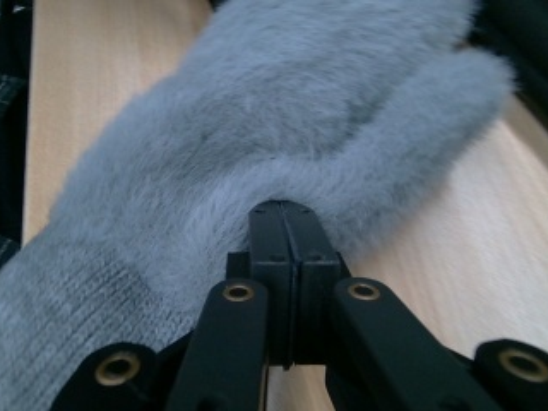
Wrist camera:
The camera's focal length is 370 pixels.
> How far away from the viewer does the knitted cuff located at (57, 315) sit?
9.2 cm
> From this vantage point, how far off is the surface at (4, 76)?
26.5 cm
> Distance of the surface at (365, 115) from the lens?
13.5 cm
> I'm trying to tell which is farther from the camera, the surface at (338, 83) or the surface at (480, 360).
the surface at (338, 83)
